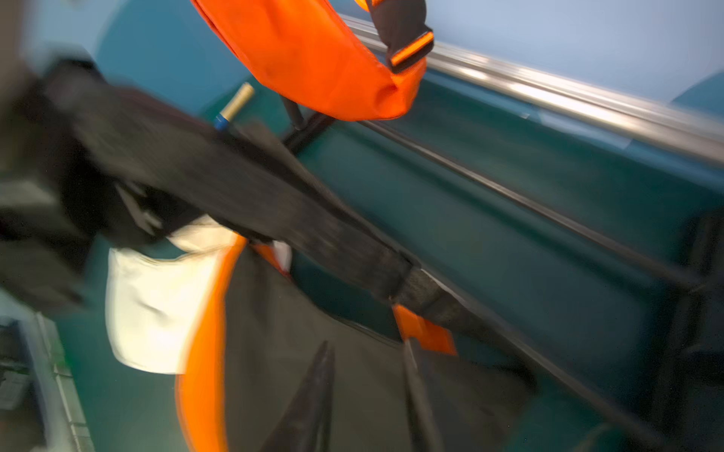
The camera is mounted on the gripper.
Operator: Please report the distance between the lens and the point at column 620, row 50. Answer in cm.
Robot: 32.5 cm.
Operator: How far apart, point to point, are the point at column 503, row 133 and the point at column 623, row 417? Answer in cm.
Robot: 36.8 cm.
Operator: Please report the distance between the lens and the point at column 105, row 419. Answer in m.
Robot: 0.299 m.
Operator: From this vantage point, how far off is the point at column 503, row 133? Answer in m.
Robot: 0.438 m.
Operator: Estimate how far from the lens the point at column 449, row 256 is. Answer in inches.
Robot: 13.5 in.
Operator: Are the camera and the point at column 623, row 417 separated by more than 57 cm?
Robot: No.
